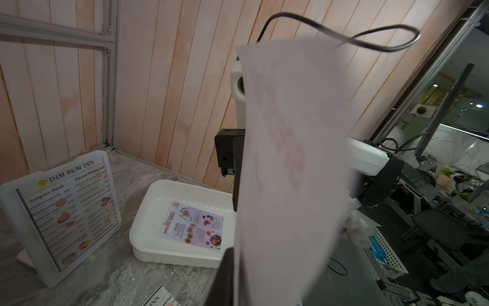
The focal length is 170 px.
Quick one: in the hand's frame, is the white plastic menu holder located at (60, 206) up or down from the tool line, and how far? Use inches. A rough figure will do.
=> Down by 5 inches
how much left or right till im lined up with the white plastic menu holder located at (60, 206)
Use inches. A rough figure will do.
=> Left by 13 inches
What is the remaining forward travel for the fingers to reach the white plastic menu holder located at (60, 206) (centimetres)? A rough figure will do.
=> 18 centimetres
